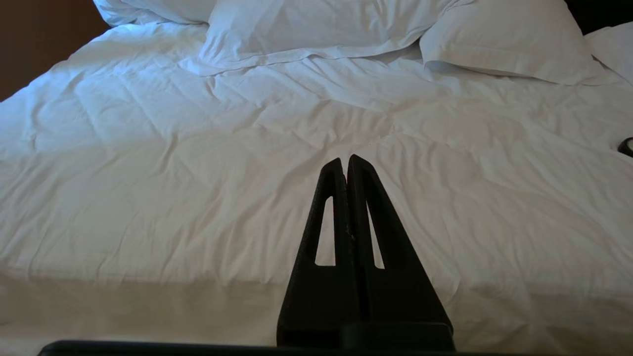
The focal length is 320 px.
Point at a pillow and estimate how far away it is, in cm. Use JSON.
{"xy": [515, 37], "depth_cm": 76.2}
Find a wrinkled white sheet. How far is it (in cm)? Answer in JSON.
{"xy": [163, 159], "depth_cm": 60.1}
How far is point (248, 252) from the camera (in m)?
0.465
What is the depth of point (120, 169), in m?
0.583
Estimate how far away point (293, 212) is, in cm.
49.8
